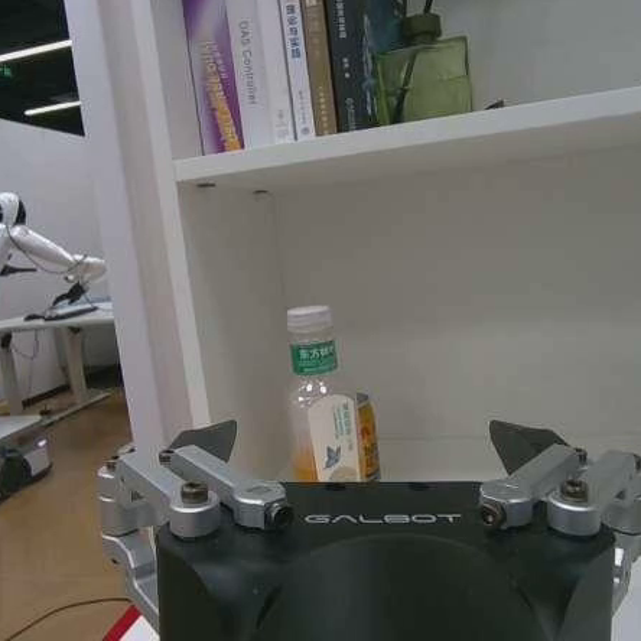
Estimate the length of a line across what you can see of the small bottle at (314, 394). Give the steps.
True size ≈ 5.3 cm
Endpoints: (287, 397), (346, 392)
Apparent size = √((346 - 287)² + (397 - 392)²) = 59 px
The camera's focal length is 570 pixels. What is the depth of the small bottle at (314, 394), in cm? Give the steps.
Distance from the camera = focal length · true size / apparent size = 570 · 5.3 / 59 = 51.2 cm
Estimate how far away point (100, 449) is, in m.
3.05
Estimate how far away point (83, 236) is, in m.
4.78
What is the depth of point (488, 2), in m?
0.63
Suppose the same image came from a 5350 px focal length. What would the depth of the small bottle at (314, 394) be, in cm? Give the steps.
Distance from the camera = focal length · true size / apparent size = 5350 · 5.3 / 59 = 480.6 cm
